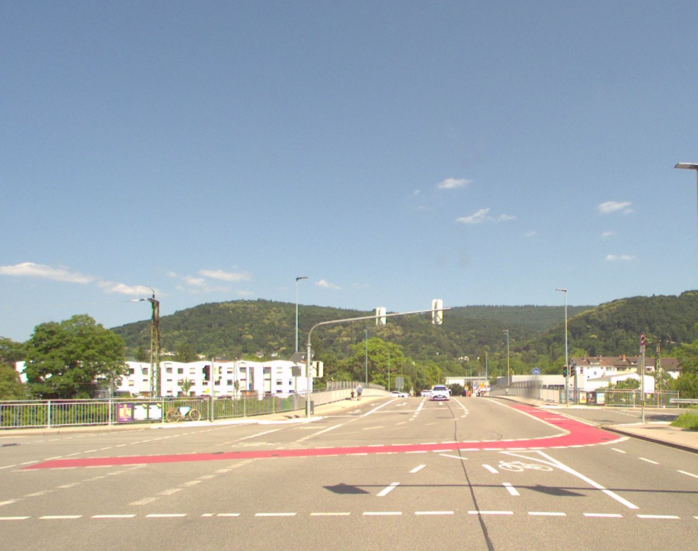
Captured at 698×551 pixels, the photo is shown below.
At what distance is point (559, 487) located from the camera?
23.6ft

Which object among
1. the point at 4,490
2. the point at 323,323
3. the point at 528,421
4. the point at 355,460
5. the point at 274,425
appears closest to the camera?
the point at 4,490

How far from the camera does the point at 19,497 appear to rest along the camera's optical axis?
331 inches

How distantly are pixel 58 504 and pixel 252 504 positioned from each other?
2.86m

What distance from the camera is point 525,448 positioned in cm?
1239

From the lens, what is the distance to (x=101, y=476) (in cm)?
1012

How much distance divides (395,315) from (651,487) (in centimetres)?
2178

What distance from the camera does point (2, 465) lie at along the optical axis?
1259cm

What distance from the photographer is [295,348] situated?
121ft

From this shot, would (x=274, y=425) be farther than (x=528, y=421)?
Yes

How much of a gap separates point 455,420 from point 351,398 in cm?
2681

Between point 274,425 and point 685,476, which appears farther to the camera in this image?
point 274,425

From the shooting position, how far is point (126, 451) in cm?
1443

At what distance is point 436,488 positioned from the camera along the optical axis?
7367 mm

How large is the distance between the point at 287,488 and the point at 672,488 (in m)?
5.97

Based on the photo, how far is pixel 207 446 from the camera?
603 inches

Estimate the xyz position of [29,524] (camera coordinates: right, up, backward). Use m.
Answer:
(-3.78, -2.96, -6.43)

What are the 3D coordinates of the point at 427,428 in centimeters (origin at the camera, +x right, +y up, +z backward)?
(302, -578, -1938)

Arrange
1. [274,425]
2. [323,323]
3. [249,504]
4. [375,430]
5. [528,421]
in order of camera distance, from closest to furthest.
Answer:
[249,504]
[375,430]
[528,421]
[274,425]
[323,323]

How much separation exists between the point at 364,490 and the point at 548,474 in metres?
3.44

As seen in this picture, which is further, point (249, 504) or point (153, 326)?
point (153, 326)

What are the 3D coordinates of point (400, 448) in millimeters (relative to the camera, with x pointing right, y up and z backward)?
(1326, -4365, -12886)

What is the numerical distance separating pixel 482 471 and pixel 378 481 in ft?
6.67
